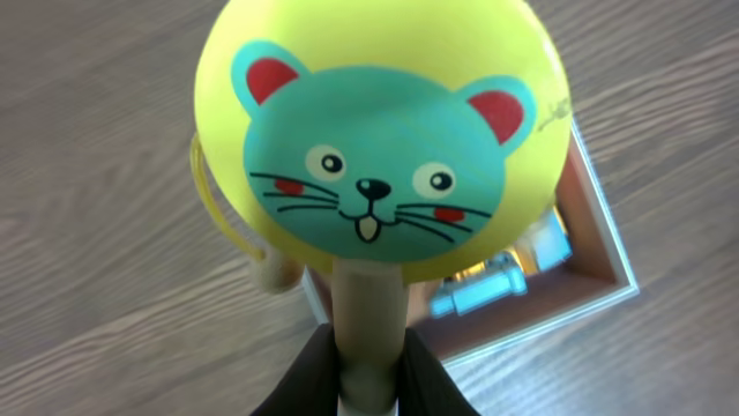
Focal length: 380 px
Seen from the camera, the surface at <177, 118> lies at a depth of 32.5 cm.
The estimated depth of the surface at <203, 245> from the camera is 32.7 cm.
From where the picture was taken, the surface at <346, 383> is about 8.2 cm away.
